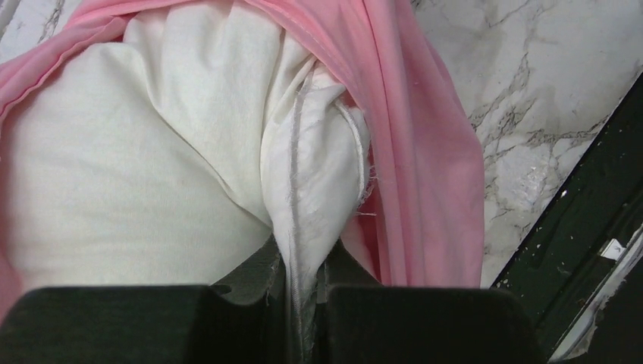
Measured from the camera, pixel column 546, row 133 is 27.5 centimetres away.
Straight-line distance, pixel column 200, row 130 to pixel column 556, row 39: 30.3 centimetres.
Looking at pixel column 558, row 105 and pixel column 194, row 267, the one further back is pixel column 558, row 105.
